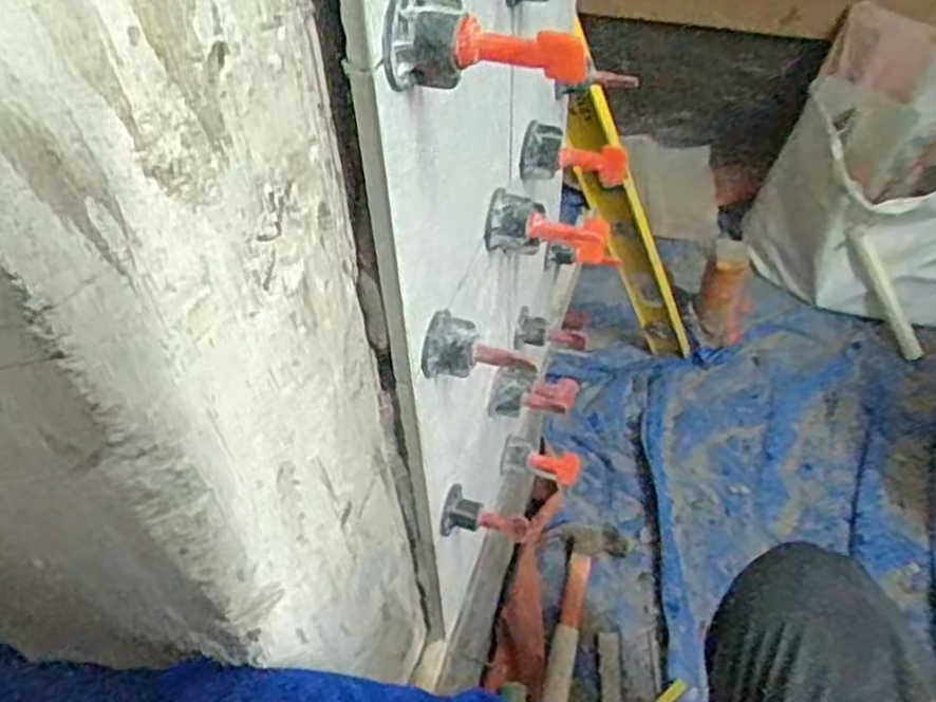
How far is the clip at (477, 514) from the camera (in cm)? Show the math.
Edge pixels: (441, 514), (529, 522)
Actual span ≈ 5.2 cm
Span in the image = √((529 - 441)² + (522 - 514)²) = 88 px
Focal length ≈ 800 px
Depth = focal length × actual span / span in the image = 800 × 5.2 / 88 = 47.3 cm
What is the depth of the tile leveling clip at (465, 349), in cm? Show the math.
Edge pixels: (420, 365), (536, 366)
Actual span ≈ 5.3 cm
Span in the image = √((536 - 420)² + (366 - 365)²) = 116 px
Depth = focal length × actual span / span in the image = 800 × 5.3 / 116 = 36.6 cm
